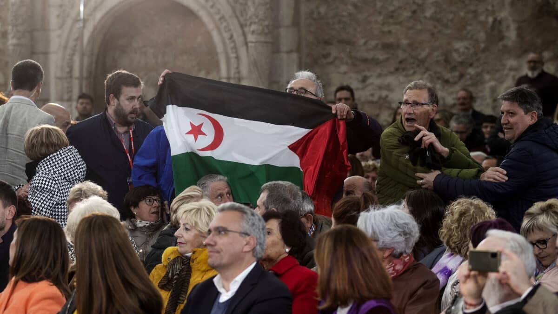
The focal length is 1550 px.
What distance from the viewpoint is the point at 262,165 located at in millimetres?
11663

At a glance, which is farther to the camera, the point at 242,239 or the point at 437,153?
the point at 437,153

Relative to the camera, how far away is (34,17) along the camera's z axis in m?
20.4

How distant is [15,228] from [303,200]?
6.24 feet

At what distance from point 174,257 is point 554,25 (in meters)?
10.9

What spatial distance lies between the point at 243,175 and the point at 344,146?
81 centimetres

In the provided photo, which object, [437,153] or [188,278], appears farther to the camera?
[437,153]

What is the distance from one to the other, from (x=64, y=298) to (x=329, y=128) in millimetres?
4147

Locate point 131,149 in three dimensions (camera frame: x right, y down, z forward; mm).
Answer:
(-1144, -61, 12032)

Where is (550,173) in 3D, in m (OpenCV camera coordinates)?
(1.75, 0.10, 10.00)

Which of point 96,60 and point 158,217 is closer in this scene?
point 158,217

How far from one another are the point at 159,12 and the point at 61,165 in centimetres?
978

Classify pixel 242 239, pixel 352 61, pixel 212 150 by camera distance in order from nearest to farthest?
pixel 242 239
pixel 212 150
pixel 352 61

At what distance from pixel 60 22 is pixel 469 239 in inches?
503

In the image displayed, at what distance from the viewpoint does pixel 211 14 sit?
64.1ft

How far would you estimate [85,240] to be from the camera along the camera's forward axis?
23.7 ft

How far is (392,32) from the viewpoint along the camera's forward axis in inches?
779

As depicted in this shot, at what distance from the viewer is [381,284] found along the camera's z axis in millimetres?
6759

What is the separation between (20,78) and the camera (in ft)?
39.7

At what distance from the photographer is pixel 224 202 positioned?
10.9 meters

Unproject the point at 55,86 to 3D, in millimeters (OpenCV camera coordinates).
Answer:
(-2916, -923, 20273)

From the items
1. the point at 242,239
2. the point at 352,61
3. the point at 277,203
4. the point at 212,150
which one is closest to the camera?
the point at 242,239

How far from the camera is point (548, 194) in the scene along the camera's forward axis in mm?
10039
